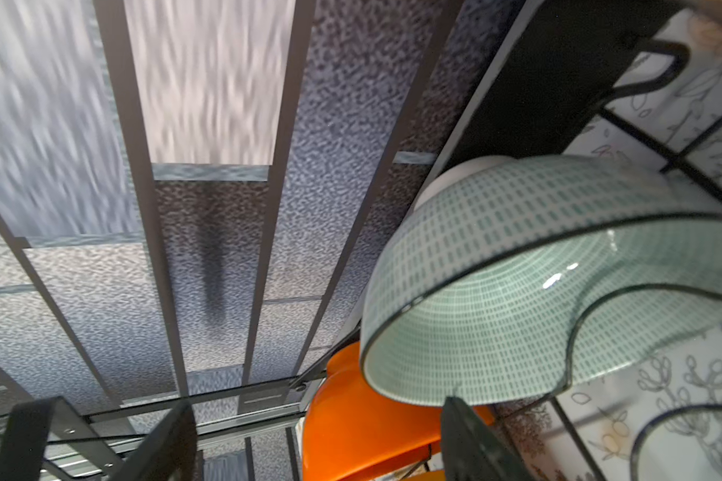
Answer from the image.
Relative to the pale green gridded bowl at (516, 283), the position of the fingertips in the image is lower.
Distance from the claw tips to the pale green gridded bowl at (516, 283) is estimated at 11.4 cm.
